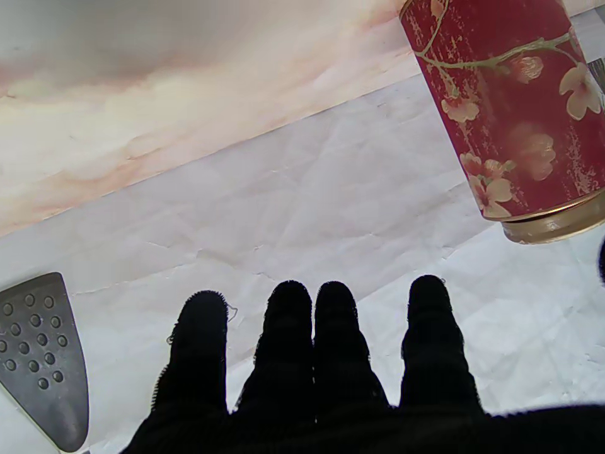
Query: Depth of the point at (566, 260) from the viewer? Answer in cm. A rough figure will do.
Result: Relative to the camera, the point at (566, 260) sits at a depth of 54 cm.
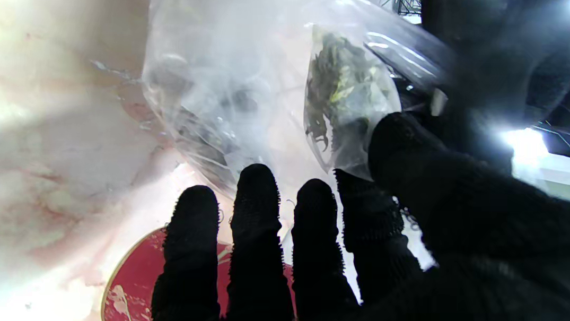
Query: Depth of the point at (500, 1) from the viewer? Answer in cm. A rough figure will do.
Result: Relative to the camera, the point at (500, 1) sits at a depth of 11 cm.
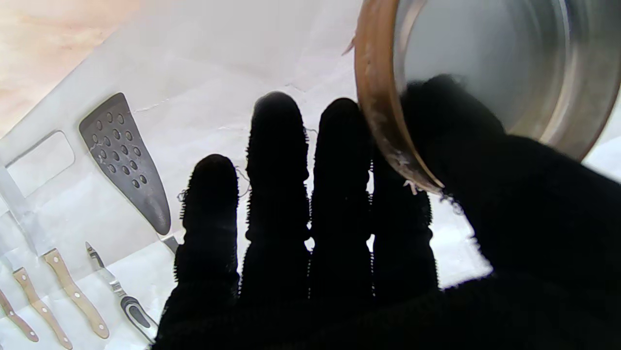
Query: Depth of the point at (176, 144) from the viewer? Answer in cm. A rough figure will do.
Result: Relative to the camera, the point at (176, 144) sits at a depth of 28 cm.
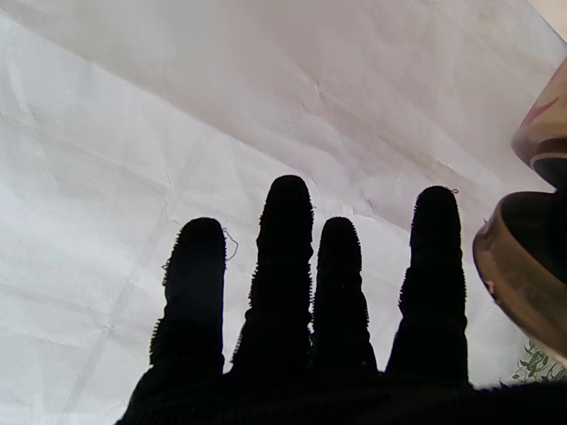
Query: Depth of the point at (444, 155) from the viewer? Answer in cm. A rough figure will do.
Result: Relative to the camera, the point at (444, 155) sits at a depth of 30 cm.
